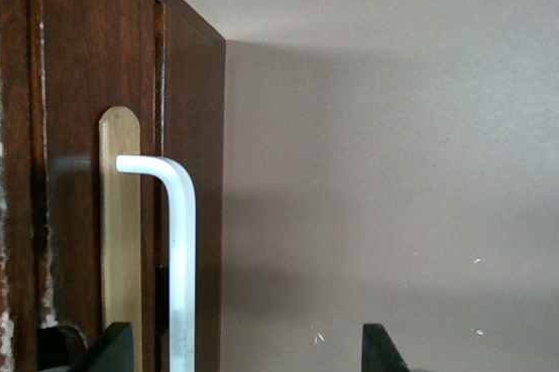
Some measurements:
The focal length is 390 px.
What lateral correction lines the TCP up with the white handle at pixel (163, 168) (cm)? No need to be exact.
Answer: Left by 3 cm.
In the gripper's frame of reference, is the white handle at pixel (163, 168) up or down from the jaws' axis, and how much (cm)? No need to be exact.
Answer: Up by 7 cm.
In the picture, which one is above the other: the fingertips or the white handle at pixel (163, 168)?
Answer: The white handle at pixel (163, 168).
